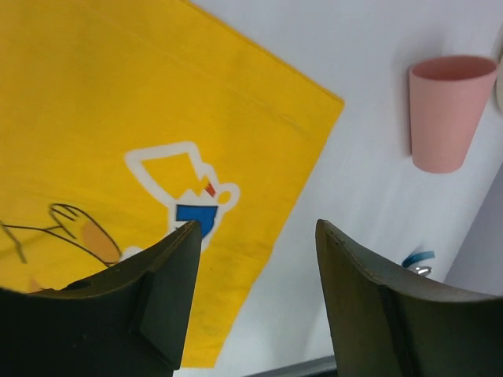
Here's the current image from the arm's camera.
Quick question, how long is the pink cup? Roughly is fine.
Answer:
14 cm.
Depth of the pink cup from the viewer? Roughly is fine.
Answer:
32 cm.
